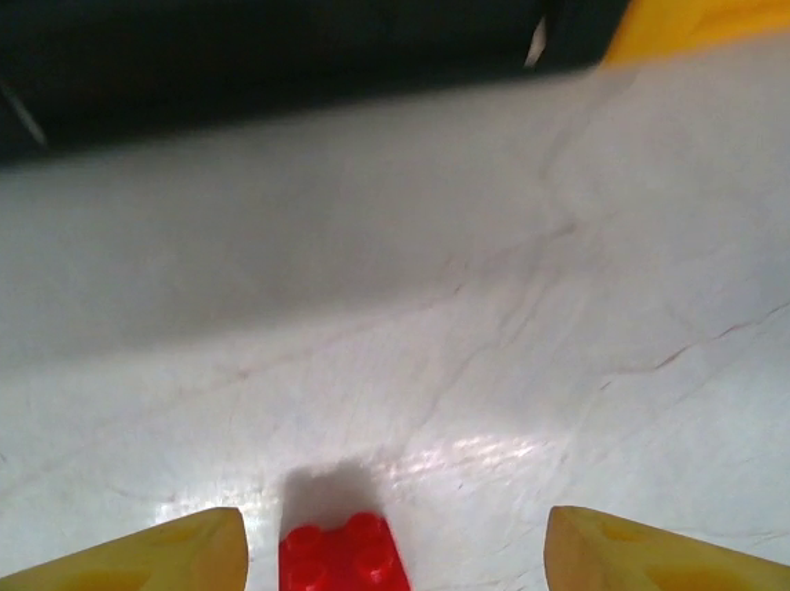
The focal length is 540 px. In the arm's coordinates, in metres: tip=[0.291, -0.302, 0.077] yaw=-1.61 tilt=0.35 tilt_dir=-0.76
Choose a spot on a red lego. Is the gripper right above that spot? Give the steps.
Red lego: at (348, 586)
Where the gripper would land: (343, 423)
Offset right in the image ~ -0.004 m
Offset up in the image ~ -0.032 m
Image right, in the arm's axes = (cos(yaw), sin(yaw)) = (cos(-1.61), sin(-1.61)) = (-0.039, -0.999)
Image up, in the arm's axes = (-sin(yaw), cos(yaw)) = (0.999, -0.039)
Move = offset right * image right + offset up * image up = -0.004 * (-0.039, -0.999) + (-0.032) * (0.999, -0.039) = (-0.032, 0.005) m
Target = tip + move = (0.291, -0.302) + (-0.032, 0.005) = (0.259, -0.297) m
Length of the move = sqrt((-0.032)**2 + 0.005**2) = 0.032 m
Lined up (within 0.02 m)? 0.032 >= 0.02, so no
